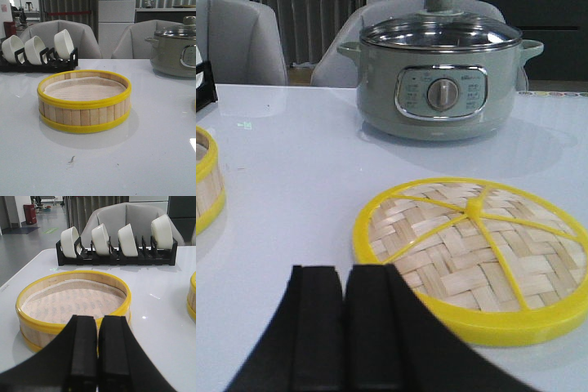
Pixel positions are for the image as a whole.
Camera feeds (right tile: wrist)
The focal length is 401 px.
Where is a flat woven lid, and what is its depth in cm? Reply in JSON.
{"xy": [480, 254], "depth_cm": 32.7}
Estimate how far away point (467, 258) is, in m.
0.33
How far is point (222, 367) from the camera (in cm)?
28.2
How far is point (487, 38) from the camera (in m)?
0.58
